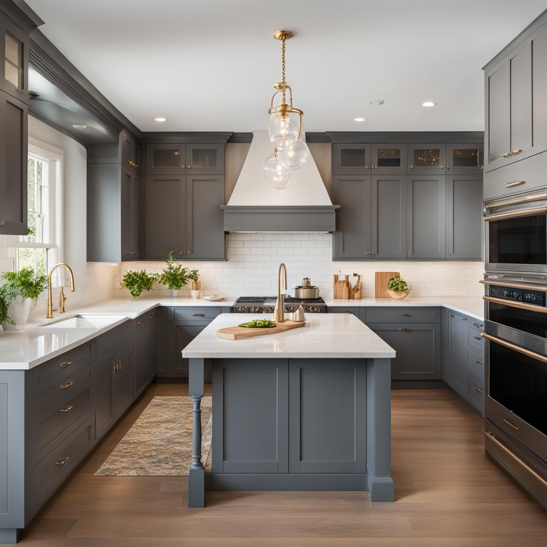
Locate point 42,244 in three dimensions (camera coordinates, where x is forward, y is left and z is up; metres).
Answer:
(4.19, 1.95, 0.25)

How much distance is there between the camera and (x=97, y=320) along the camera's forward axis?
4.27m

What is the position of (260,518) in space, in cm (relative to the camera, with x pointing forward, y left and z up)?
(264, 7, -131)

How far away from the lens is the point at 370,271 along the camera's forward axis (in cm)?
591

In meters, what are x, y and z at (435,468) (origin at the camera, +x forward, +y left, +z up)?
(3.28, -1.07, -1.29)

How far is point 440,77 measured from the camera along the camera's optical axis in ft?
12.5

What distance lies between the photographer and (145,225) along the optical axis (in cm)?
566

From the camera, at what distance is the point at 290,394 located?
2.94 metres

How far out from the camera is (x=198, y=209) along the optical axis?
18.5ft

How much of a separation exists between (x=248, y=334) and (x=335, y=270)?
9.90 ft

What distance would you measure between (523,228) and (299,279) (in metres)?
3.27

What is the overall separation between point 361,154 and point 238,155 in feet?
4.64

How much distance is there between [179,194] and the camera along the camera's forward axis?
5645 millimetres

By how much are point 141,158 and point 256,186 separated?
54.2 inches

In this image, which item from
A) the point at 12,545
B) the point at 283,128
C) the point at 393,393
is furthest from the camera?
the point at 393,393

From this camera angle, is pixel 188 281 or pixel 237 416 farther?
pixel 188 281

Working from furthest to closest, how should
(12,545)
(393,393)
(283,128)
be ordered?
(393,393)
(283,128)
(12,545)

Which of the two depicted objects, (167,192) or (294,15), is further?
(167,192)

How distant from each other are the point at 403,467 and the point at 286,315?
1.47 m

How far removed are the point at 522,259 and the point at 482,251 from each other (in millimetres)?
2766

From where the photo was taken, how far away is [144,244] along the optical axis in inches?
223

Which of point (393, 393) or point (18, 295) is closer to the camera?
point (18, 295)

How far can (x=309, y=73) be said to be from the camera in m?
3.71
